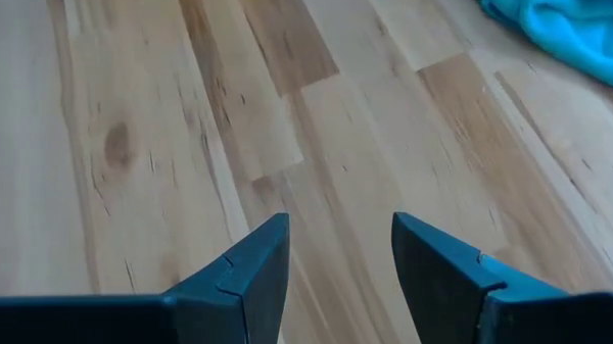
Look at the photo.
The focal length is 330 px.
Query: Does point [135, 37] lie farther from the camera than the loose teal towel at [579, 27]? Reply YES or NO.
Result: YES.
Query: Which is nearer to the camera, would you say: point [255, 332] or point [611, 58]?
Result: point [255, 332]
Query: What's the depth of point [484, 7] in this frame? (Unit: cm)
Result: 22.1
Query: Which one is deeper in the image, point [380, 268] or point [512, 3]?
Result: point [512, 3]
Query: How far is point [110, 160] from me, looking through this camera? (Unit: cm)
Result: 21.4
